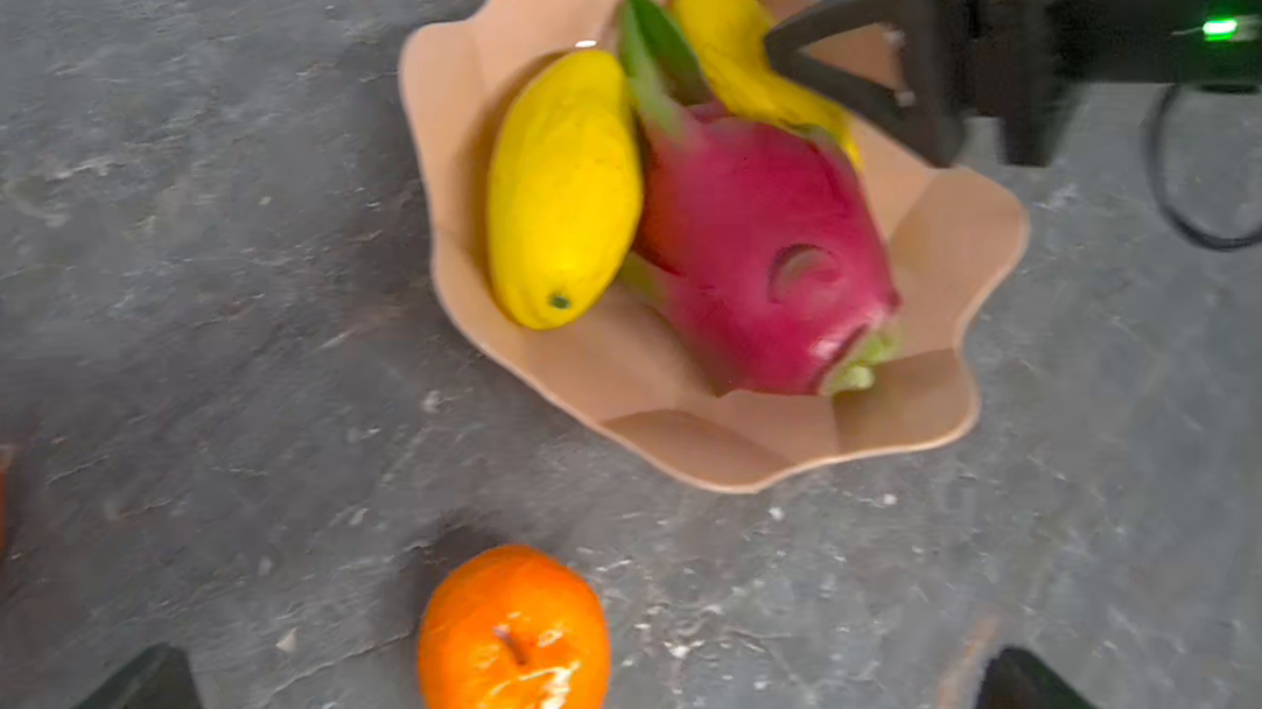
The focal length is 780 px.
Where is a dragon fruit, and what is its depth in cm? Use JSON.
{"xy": [757, 262], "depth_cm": 26.0}
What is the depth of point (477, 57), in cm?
32.3
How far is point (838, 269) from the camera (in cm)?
26.0
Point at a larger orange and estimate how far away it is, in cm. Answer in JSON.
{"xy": [516, 657], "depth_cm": 23.5}
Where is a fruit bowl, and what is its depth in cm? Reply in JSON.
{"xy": [609, 370], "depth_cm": 29.5}
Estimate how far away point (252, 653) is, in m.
0.256
